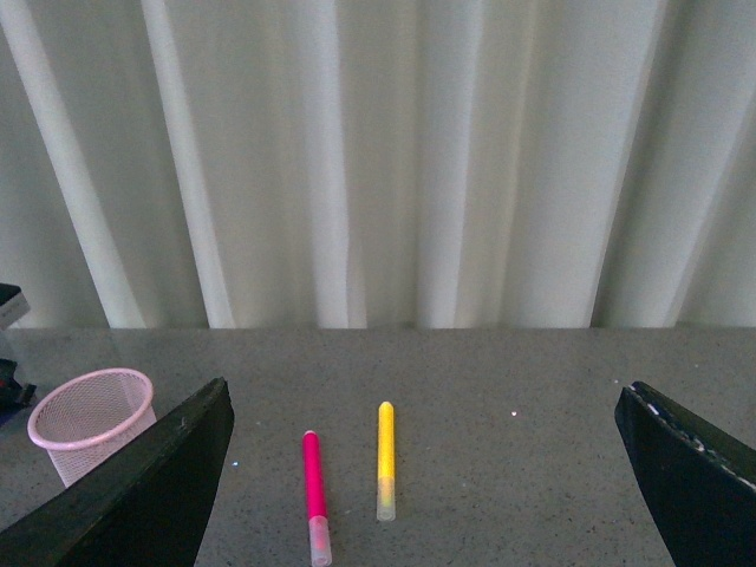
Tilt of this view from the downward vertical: 62 deg
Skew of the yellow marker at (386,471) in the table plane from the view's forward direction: 2 deg
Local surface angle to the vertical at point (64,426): 18 deg
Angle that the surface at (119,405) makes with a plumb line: 18 deg
